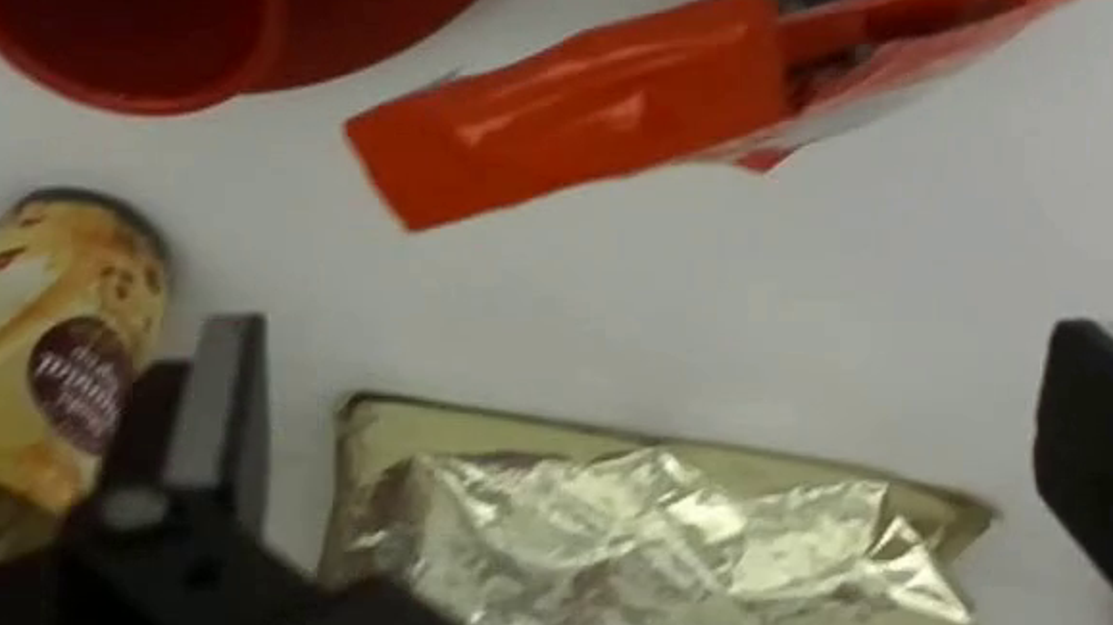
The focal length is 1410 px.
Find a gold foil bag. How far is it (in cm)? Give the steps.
Pixel: (587, 537)
Endpoints: (330, 525), (975, 621)
Apparent size = sqrt((975 - 330)^2 + (621 - 525)^2) = 652 px
Physical size: about 26.3 cm
Depth = focal length * physical size / apparent size = 1410 * 26.3 / 652 = 56.9 cm
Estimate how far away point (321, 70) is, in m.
0.470
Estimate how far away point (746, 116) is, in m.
0.274
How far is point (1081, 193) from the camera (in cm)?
48.2
